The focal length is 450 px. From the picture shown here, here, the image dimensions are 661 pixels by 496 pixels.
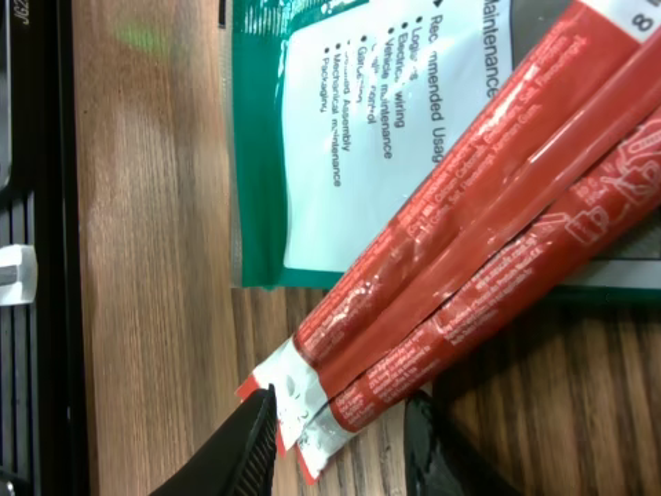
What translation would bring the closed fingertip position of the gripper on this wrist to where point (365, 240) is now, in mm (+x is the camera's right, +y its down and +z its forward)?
(6, -36, 7)

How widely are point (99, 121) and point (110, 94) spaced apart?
1.4 cm

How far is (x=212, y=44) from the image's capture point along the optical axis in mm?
156

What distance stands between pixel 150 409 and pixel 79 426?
57 millimetres

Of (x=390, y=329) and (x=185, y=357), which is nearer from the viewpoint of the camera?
(x=390, y=329)

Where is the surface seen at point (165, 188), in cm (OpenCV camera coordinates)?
(-6.2, -2.3, 17.0)

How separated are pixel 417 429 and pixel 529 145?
52 mm

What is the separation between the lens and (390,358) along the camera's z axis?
0.277ft

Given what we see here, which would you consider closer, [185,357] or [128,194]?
[185,357]

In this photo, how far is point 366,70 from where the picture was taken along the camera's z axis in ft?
0.33

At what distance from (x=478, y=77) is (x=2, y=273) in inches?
8.18

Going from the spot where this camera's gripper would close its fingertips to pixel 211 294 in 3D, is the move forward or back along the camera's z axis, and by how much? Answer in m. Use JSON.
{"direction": "forward", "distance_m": 0.056}

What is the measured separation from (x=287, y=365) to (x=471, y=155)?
0.200 ft

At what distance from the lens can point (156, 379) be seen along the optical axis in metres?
0.17

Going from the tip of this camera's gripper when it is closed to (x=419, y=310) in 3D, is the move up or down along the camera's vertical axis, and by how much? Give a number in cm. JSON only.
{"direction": "up", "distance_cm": 2.3}

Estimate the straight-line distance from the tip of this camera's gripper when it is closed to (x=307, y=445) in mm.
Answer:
15

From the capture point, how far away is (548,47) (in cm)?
6.6

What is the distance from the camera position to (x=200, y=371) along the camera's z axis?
0.15m

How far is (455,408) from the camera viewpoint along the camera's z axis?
3.79 inches

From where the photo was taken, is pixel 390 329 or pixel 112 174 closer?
pixel 390 329

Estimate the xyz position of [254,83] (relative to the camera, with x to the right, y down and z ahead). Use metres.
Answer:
(-0.021, -0.046, 0.124)

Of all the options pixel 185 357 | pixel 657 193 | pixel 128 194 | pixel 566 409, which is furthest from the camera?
pixel 128 194

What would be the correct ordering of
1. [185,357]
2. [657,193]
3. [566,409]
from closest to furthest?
1. [657,193]
2. [566,409]
3. [185,357]

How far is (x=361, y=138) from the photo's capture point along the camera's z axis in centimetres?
10.1

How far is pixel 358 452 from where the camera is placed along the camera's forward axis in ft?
0.36

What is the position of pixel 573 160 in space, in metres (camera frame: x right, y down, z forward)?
(0.035, -0.013, 0.064)

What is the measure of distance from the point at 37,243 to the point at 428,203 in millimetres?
193
